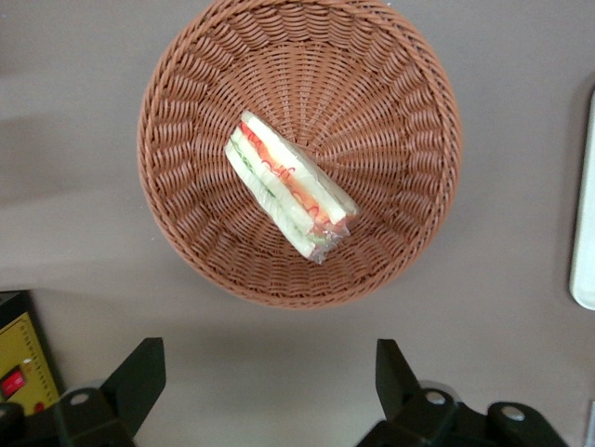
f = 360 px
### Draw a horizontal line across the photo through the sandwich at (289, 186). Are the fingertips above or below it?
below

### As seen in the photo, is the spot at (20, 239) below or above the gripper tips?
above

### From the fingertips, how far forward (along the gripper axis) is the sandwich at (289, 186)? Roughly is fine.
~0.14 metres

